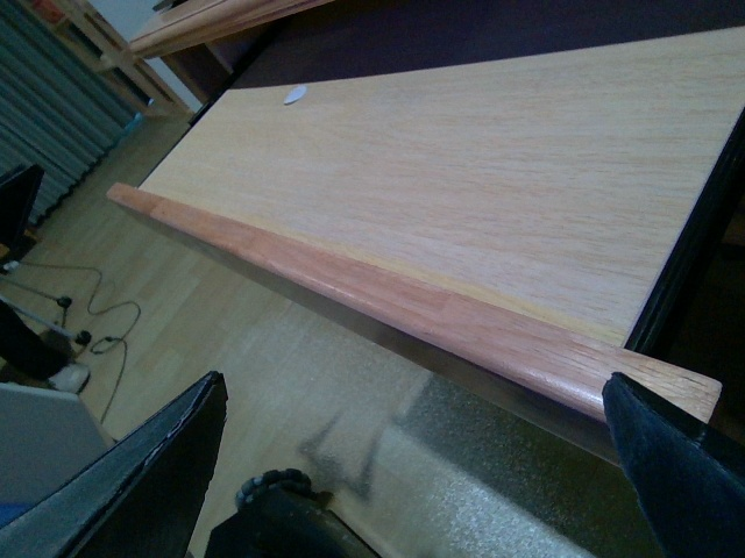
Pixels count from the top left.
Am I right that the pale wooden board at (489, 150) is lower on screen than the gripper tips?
No.
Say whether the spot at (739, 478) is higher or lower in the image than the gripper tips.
In the image, the spot at (739, 478) appears lower than the gripper tips.
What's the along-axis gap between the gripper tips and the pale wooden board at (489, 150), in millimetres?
I'd say 158 mm.
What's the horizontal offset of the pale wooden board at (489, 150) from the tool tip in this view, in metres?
Probably 0.050 m to the right.
